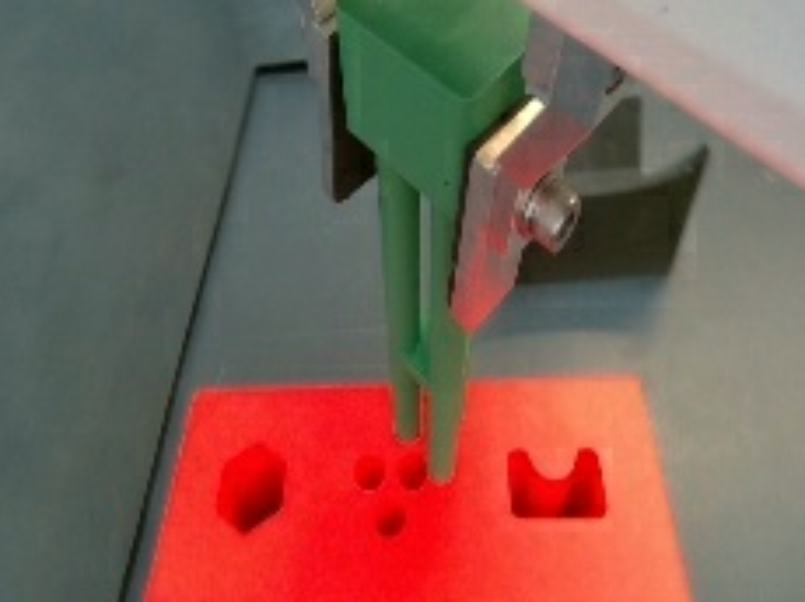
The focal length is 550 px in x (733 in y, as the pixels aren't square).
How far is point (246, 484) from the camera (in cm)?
28.3
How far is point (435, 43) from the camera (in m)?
0.12
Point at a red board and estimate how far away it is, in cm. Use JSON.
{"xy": [306, 558], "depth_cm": 24.3}
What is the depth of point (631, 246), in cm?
35.1
